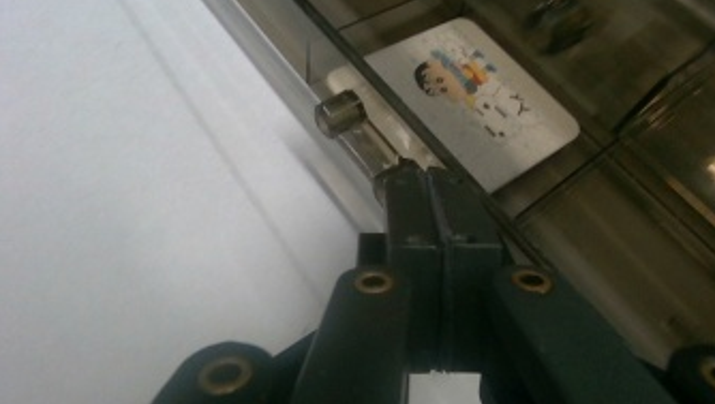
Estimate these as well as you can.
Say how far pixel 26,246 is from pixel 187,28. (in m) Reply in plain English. As the crow flies, pixel 26,246 to pixel 187,28 is 0.081 m.
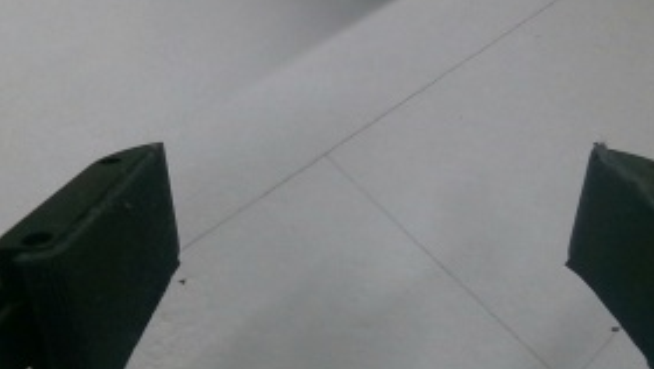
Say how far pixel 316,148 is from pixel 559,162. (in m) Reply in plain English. As the crow flies, pixel 316,148 to pixel 559,162 is 0.075 m.
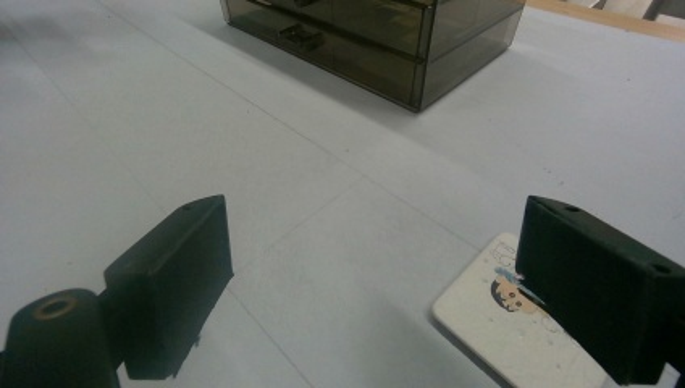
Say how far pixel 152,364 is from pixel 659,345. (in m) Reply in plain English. As the crow flies, pixel 152,364 to pixel 659,345 is 0.093 m.
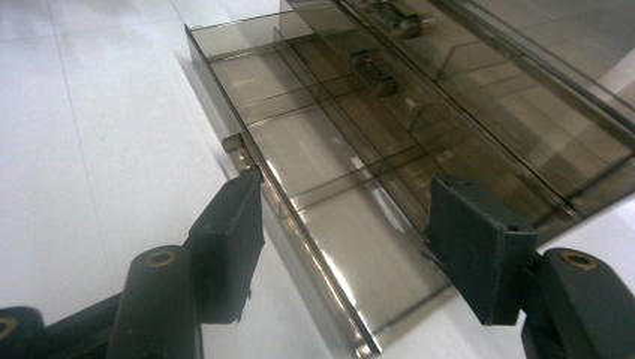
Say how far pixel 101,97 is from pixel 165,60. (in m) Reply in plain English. As the crow flies, pixel 101,97 to pixel 165,60 is 0.055 m.
